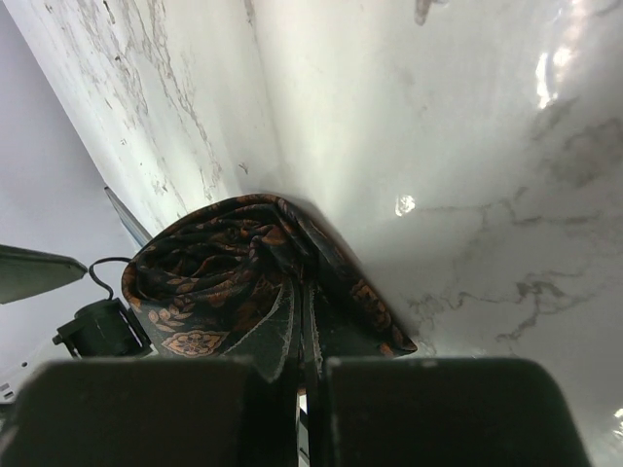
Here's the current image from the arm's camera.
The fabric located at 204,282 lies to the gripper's left.
